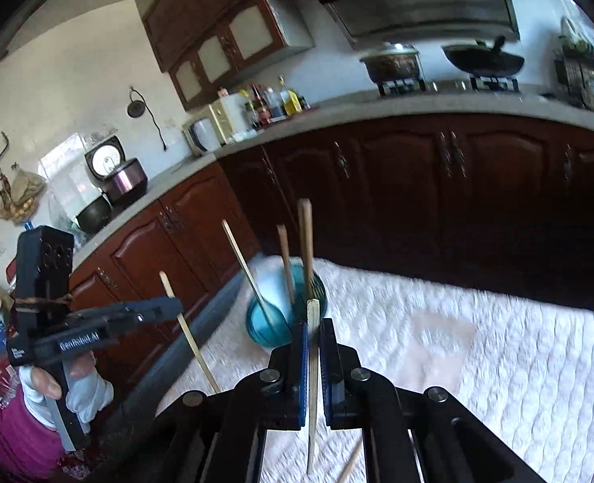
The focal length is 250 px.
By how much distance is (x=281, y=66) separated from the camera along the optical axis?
1.311 m

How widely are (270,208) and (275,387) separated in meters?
1.310

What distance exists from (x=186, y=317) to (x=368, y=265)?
1043 millimetres

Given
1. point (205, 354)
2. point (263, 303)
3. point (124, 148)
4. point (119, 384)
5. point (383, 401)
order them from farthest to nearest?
point (124, 148), point (119, 384), point (205, 354), point (263, 303), point (383, 401)

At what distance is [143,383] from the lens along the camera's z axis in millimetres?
1049

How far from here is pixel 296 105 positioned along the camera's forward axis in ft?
4.017

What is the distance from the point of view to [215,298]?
1.414 meters

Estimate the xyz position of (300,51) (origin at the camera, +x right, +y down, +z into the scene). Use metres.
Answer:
(0.008, -1.126, 1.145)

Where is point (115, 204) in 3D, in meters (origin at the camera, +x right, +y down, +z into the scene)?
(-0.976, -0.223, 1.066)

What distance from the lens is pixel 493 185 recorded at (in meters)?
0.605

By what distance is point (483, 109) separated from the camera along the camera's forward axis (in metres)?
0.484

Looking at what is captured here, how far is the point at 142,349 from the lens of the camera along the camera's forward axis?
1070 millimetres

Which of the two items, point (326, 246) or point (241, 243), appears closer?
point (326, 246)

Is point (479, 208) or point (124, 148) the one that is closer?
point (479, 208)

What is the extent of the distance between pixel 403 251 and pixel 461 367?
2.649 feet

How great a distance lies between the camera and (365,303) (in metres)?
0.388

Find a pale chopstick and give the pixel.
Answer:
(312, 380)

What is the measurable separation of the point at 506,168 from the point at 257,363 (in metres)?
0.864
